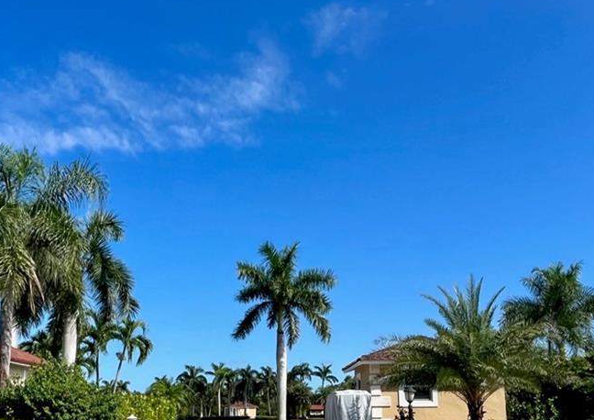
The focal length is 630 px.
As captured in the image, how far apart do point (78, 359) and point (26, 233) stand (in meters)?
15.6

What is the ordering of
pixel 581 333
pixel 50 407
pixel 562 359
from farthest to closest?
pixel 581 333
pixel 562 359
pixel 50 407

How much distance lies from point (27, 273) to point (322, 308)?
19.2 meters

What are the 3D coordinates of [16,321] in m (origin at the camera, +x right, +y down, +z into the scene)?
(-9.13, 3.64, 20.22)

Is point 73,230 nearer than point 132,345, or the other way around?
point 73,230

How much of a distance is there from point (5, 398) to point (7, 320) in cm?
313

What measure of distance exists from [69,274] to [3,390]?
441cm

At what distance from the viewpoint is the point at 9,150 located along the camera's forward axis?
18.7 m

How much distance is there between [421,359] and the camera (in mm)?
16648

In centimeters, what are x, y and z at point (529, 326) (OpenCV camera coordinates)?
(628, 315, 1725)

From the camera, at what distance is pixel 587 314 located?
32916 mm

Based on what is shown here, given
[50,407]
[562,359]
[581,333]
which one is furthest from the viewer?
[581,333]

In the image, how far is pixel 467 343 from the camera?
16198 mm

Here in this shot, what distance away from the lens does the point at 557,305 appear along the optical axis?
1292 inches

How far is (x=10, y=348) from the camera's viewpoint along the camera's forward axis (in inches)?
712

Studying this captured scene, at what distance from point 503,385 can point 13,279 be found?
13032 millimetres

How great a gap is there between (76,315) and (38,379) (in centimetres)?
618

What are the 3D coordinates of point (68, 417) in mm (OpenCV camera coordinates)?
(-5437, 4938, 14657)

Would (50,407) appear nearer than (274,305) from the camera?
Yes

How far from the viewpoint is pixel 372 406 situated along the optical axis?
18.6 meters

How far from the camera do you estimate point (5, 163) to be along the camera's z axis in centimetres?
1843

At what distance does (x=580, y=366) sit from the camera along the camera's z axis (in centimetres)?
1818

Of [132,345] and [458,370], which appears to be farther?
[132,345]
